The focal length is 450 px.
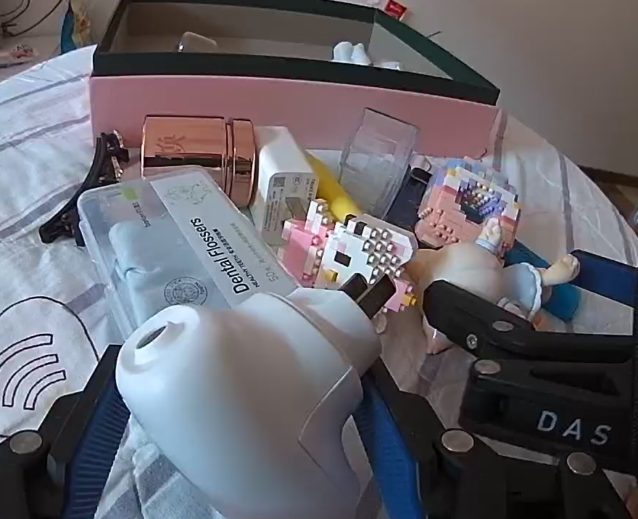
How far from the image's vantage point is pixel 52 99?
10.47 inches

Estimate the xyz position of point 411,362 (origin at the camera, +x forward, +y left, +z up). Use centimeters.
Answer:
(17.3, -3.8, -4.1)

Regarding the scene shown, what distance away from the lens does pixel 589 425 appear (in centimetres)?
9.9

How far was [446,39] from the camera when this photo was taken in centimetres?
156.8

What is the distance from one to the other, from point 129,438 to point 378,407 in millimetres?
79

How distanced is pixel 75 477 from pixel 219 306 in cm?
7.4

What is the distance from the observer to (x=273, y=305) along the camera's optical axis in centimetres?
9.1

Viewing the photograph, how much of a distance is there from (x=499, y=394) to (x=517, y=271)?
100 mm

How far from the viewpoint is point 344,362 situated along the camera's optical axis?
0.09 metres

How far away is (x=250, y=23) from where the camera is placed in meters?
0.42

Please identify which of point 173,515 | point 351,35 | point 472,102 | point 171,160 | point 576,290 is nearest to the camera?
point 173,515

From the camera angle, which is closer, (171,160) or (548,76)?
(171,160)

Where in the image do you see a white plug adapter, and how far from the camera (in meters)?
(247, 414), 0.076 meters

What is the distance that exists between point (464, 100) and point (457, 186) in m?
0.12

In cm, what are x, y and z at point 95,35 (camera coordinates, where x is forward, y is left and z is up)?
(117.0, 69.2, 72.5)

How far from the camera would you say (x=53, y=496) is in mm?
60

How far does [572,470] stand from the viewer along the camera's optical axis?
6.9cm

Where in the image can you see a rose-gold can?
(189, 146)

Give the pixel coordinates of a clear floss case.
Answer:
(175, 255)

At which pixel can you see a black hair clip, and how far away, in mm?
(99, 166), 205 mm

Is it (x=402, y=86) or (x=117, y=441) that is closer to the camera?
(x=117, y=441)
